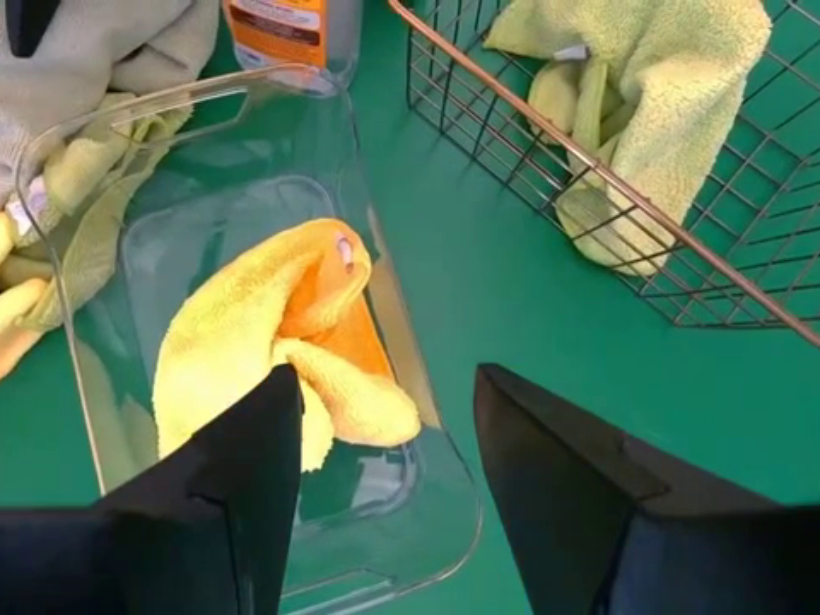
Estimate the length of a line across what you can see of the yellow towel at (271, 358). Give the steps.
Actual span: about 13.6 cm
Edge pixels: (153, 395), (373, 327)
Apparent span = sqrt((373 - 153)^2 + (395 - 327)^2) = 230 px
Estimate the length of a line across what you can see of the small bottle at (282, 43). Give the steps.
Actual span: about 8.0 cm
Edge pixels: (234, 43), (359, 43)
Apparent span = 359 - 234 = 125 px
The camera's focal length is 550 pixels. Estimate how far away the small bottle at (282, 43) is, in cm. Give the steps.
Distance from the camera = focal length * actual span / apparent span = 550 * 8.0 / 125 = 35.2 cm
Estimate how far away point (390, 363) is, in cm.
35.2
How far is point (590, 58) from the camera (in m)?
0.357
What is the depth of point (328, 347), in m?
0.308
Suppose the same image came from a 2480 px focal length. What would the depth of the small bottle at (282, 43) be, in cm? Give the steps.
Distance from the camera = focal length * actual span / apparent span = 2480 * 8.0 / 125 = 158.7 cm
